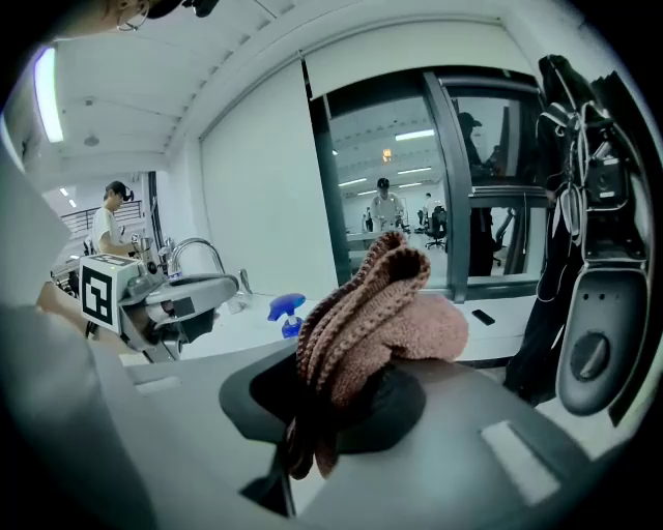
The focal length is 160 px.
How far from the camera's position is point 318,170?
972 mm

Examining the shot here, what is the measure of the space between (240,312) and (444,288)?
4.148ft

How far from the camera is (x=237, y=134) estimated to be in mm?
1175

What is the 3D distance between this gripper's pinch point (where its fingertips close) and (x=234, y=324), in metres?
0.43

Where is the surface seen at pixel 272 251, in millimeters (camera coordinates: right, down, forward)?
(-497, -80, 1328)

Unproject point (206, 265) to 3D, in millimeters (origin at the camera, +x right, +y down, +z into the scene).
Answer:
(-1632, 73, 1768)

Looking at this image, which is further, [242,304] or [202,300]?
[242,304]

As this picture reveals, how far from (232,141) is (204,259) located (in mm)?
1474

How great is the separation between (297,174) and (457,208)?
1.08 m

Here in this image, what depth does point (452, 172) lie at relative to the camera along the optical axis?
71.8 cm

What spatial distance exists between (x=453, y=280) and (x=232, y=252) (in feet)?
6.90

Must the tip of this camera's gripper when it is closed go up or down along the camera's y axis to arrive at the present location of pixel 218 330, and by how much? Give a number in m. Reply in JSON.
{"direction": "down", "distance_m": 0.159}

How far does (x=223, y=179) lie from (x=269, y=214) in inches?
33.34

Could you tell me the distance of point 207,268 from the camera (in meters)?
1.78

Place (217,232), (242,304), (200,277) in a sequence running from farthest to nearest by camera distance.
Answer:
(217,232) → (242,304) → (200,277)

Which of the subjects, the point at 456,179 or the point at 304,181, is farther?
the point at 304,181

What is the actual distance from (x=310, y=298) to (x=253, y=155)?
136.4 centimetres

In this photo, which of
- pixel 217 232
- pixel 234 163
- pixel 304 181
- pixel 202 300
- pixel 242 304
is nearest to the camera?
pixel 202 300

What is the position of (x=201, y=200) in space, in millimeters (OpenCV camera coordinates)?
(-1665, -779, 1627)

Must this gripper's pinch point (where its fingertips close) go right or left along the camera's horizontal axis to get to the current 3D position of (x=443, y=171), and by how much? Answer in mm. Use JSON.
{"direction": "right", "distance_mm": 771}

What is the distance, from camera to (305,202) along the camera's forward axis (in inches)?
42.34

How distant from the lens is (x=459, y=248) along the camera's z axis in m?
0.81

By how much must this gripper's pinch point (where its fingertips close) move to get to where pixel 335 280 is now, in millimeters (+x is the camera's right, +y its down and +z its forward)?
(48, 94, 1038)

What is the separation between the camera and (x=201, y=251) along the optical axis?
1717 millimetres

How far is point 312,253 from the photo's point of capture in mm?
1164

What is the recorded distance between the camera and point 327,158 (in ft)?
3.70

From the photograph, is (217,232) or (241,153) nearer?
(241,153)
